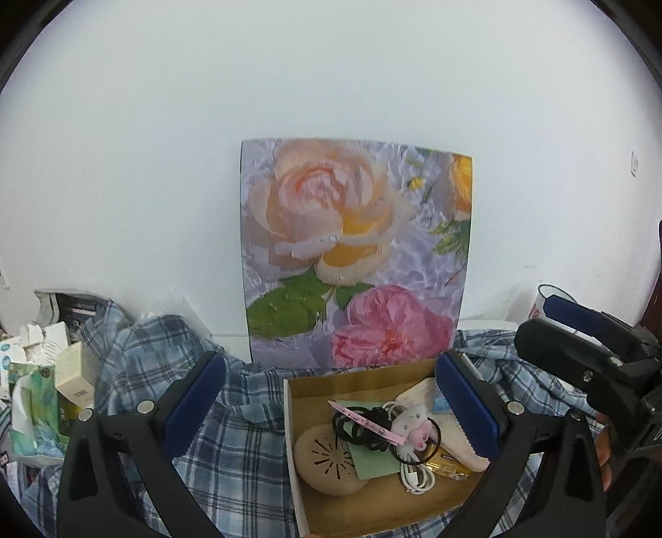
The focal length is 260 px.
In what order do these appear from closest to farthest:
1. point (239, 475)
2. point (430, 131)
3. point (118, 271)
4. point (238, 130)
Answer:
point (239, 475), point (238, 130), point (430, 131), point (118, 271)

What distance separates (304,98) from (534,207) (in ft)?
1.44

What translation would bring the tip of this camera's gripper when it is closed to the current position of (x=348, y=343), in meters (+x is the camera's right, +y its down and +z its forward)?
(0.024, 0.050, 0.196)

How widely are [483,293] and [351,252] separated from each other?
0.982ft

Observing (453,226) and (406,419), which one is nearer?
(406,419)

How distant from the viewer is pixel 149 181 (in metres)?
0.26

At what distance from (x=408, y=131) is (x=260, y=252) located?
24.2 centimetres

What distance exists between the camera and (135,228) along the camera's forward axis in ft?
0.92

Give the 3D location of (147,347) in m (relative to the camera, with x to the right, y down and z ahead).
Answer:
(-0.222, 0.083, 0.241)

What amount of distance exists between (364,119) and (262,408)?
1.181 feet

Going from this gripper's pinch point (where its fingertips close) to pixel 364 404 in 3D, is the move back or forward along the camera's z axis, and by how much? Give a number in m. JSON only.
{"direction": "forward", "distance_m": 0.125}

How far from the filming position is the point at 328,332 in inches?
12.62

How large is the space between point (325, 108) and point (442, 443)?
15.60 inches

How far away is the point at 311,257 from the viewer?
0.965 ft

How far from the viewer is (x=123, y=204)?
26.1 centimetres

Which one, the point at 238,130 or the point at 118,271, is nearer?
the point at 238,130

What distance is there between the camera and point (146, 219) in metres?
0.28

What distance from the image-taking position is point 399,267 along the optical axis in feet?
1.00

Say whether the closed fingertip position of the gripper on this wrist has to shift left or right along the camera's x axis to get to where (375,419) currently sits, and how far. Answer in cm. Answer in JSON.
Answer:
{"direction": "right", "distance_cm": 4.4}

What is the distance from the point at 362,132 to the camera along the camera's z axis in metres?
0.27

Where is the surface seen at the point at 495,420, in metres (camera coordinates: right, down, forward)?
(0.050, 0.043, 0.057)

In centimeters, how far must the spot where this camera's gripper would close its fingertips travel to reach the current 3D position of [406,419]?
15.5

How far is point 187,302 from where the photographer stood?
13.66 inches

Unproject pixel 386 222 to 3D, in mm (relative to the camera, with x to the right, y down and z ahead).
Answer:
(66, -67, 290)

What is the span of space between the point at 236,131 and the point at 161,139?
107mm

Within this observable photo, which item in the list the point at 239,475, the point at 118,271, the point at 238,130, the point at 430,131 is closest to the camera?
the point at 239,475
